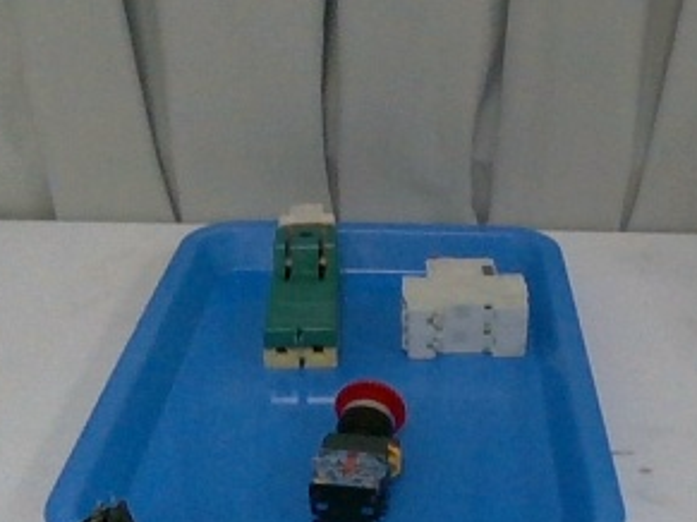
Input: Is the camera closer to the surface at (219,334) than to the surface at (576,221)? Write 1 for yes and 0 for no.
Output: 1
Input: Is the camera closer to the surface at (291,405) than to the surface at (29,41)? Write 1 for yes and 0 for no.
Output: 1
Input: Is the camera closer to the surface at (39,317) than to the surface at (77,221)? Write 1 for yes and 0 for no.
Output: 1
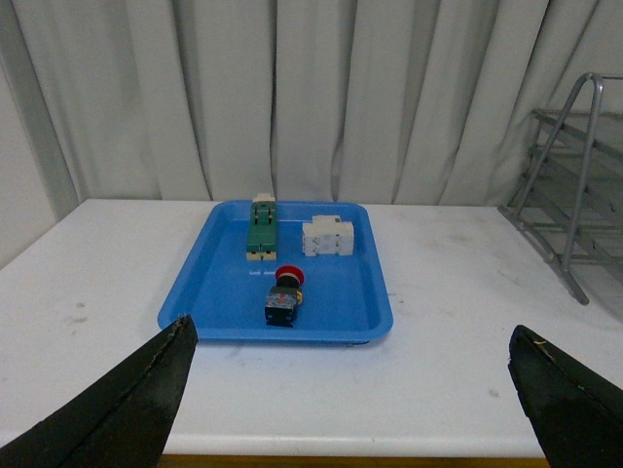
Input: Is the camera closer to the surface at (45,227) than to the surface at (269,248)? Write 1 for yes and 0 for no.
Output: 0
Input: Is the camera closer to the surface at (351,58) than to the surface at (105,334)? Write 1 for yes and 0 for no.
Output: 0
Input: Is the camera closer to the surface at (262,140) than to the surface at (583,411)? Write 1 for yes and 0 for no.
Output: 0
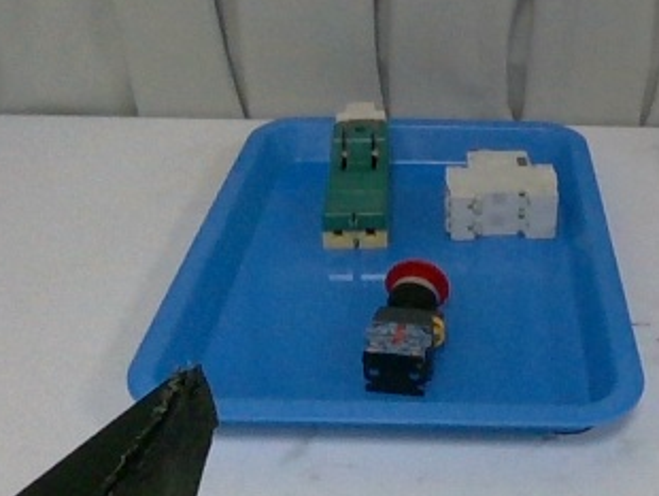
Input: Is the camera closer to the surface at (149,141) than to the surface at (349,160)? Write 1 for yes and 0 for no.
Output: 0
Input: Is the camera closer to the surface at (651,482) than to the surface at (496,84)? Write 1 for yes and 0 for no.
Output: 1
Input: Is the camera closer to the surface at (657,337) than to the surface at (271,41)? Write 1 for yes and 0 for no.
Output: 1
